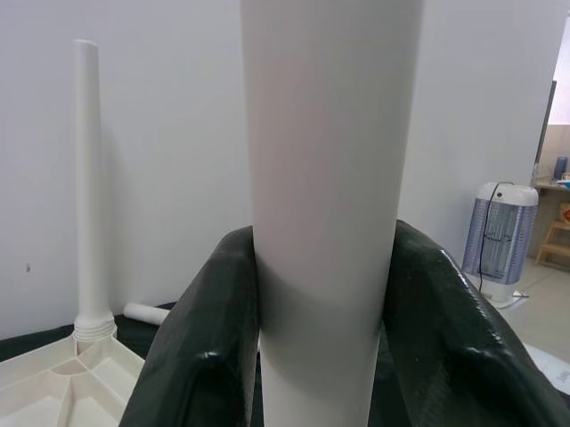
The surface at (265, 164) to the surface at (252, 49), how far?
The distance is about 2.1 cm.
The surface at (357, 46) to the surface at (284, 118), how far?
The distance is about 1.7 cm.
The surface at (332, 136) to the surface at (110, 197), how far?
The distance is about 51.7 cm.
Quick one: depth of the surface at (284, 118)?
I'd estimate 6.6 cm.
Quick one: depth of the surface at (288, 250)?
7.3 cm from the camera.
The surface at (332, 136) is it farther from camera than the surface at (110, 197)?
No
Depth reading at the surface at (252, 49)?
That's 6.5 cm.
